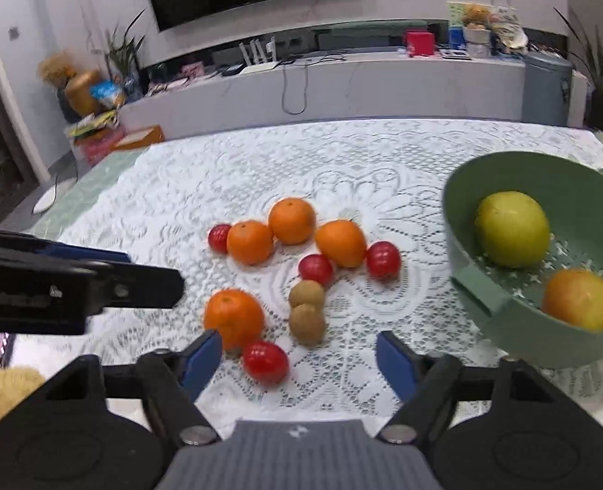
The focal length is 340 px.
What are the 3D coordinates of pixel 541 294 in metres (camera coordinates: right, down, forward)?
(0.205, 0.041, 0.238)

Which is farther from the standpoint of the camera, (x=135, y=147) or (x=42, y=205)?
(x=135, y=147)

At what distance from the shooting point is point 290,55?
5.789 feet

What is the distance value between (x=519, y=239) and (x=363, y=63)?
1.56 metres

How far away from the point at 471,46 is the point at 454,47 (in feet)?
0.36

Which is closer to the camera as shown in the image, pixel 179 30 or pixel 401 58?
pixel 401 58

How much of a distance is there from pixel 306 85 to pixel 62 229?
146.7cm

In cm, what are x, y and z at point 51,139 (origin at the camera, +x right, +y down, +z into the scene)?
(-205.2, -88.6, 218.3)

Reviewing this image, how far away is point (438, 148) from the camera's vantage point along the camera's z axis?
1.488 feet

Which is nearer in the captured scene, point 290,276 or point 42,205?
point 290,276

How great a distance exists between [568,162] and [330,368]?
0.28 m

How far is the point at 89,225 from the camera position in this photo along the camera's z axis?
468 mm

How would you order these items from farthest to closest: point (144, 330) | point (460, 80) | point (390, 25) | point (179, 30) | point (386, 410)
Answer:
point (179, 30) → point (390, 25) → point (460, 80) → point (144, 330) → point (386, 410)

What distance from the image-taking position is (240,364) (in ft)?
0.81

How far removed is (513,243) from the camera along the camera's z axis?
0.23m

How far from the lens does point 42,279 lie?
0.07m

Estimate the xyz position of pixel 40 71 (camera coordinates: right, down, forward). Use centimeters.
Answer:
(-195.3, -132.9, 176.4)

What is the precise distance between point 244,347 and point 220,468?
20.6 cm

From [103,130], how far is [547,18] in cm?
281.3

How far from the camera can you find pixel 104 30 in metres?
1.76

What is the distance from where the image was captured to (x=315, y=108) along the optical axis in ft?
5.61

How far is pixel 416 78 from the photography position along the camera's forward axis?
1491mm

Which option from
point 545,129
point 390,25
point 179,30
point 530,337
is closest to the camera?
point 530,337
